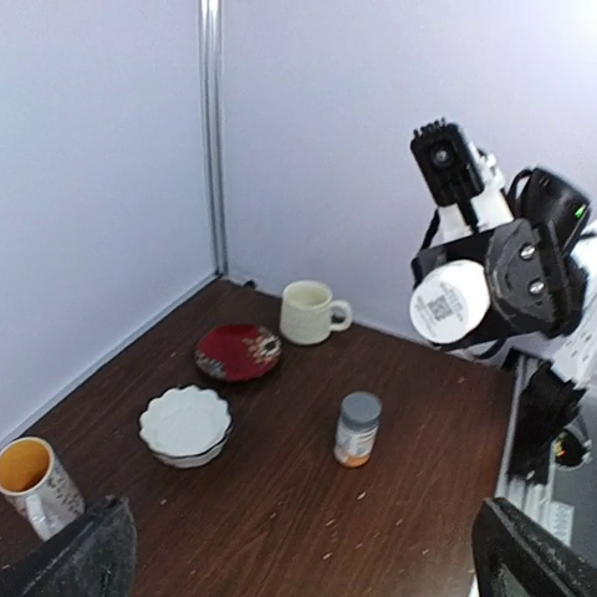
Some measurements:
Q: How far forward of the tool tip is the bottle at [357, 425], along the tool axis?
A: Approx. 34.8 cm.
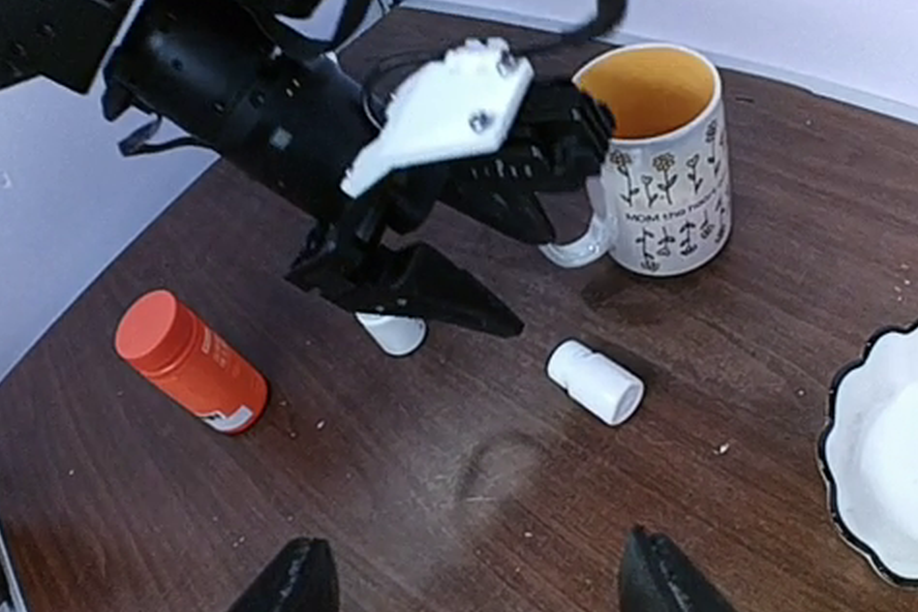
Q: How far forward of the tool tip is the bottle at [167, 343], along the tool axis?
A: Approx. 23.8 cm.
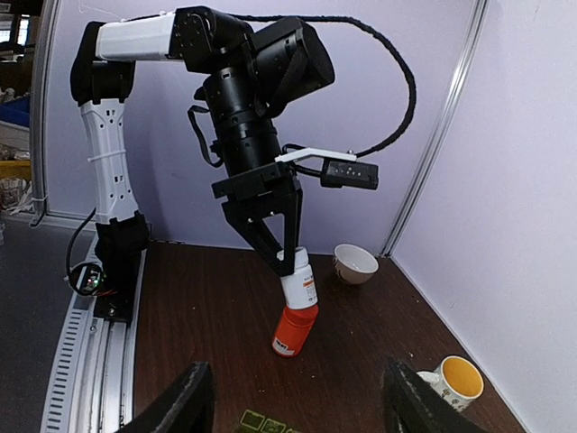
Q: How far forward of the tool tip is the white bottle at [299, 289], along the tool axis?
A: Approx. 18.1 cm.
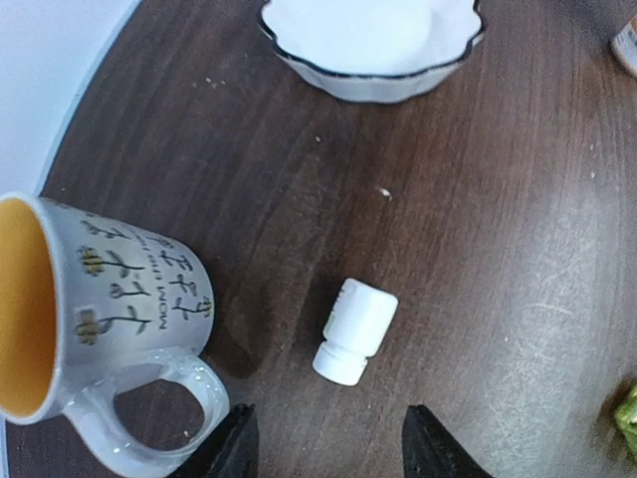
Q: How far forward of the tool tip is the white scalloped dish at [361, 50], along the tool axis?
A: Approx. 17.2 cm.
